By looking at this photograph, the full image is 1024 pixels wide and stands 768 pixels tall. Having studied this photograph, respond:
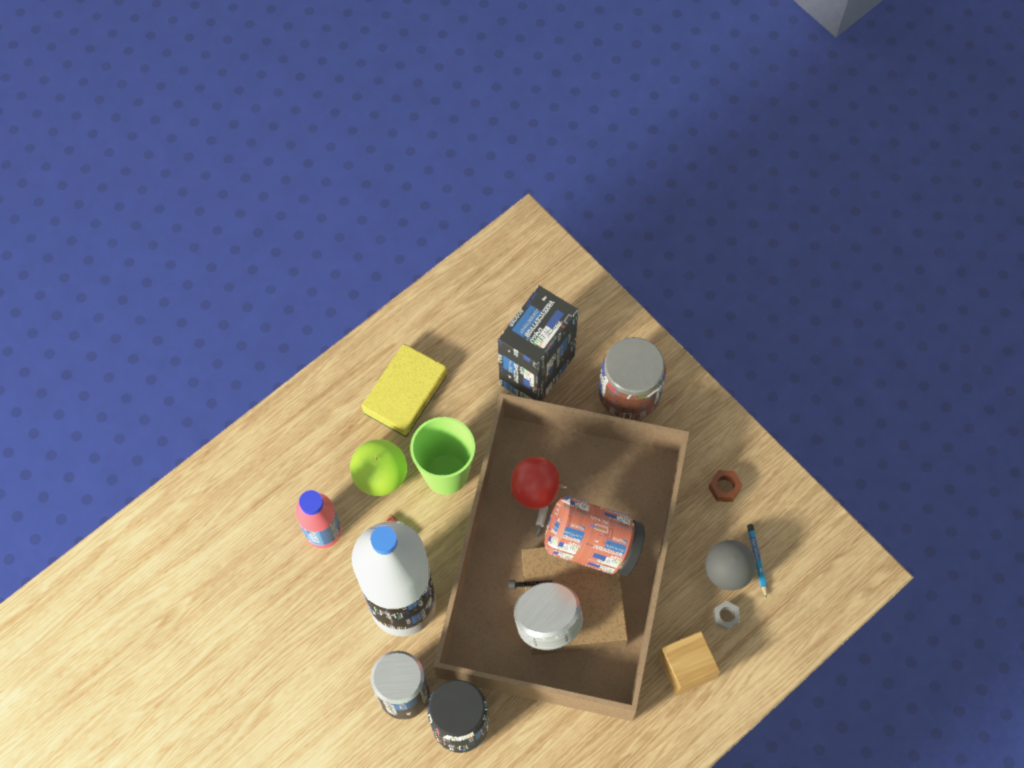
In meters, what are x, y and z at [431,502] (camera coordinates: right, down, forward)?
(-0.110, 0.162, 2.071)

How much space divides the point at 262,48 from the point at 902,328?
4.789 ft

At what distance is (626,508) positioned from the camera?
2063 mm

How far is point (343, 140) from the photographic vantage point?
315.0cm

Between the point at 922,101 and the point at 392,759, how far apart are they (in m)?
1.92

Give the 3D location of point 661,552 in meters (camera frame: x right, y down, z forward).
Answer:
(0.194, 0.219, 1.965)

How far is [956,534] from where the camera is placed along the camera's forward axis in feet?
9.27

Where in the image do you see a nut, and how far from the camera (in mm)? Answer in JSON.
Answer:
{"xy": [726, 607], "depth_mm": 2001}

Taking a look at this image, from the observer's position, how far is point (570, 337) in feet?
6.75

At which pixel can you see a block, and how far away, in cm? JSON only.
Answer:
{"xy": [688, 663], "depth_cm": 193.0}

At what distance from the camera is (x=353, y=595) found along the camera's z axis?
2024mm

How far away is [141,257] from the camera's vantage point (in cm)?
305.2

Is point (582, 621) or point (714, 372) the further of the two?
point (714, 372)

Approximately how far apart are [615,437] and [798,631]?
14.07 inches

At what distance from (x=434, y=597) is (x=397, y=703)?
0.17m

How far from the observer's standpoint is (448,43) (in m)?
3.24

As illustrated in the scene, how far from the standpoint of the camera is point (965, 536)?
2.82m

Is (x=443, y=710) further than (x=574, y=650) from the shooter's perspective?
No

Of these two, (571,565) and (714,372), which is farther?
(714,372)
